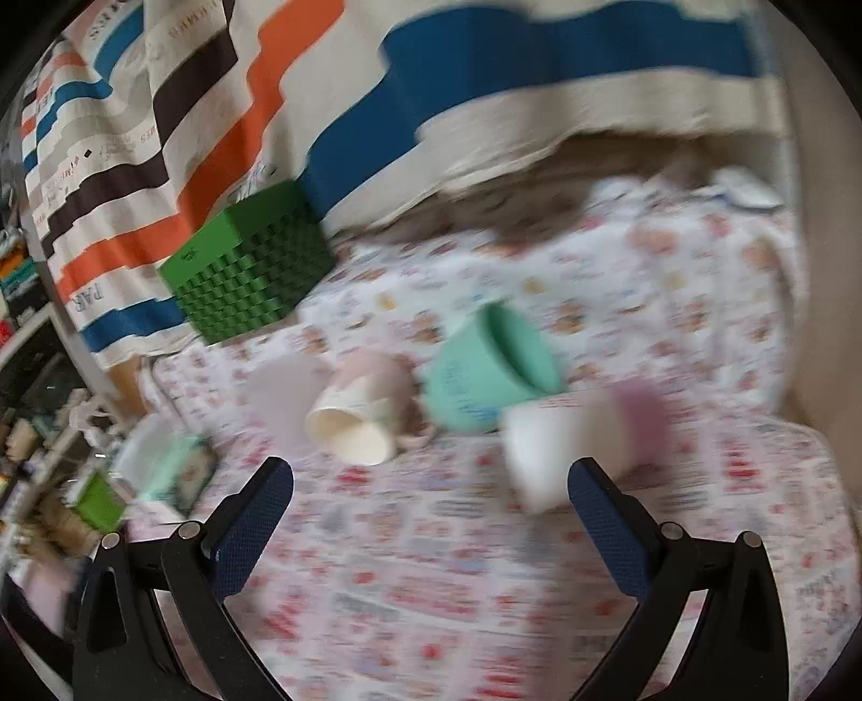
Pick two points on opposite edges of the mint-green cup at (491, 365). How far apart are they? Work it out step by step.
True span ≈ 12.2 cm
Endpoints: (424, 403), (541, 338)
Span in pixels = √((541 − 424)² + (403 − 338)²) = 134 px
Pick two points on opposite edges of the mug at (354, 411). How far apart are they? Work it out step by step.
True span ≈ 11.8 cm
Endpoints: (306, 431), (415, 388)
Span in pixels = √((415 − 306)² + (431 − 388)²) = 117 px
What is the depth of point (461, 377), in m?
0.246
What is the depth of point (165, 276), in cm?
31.3
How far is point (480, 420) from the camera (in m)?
0.251
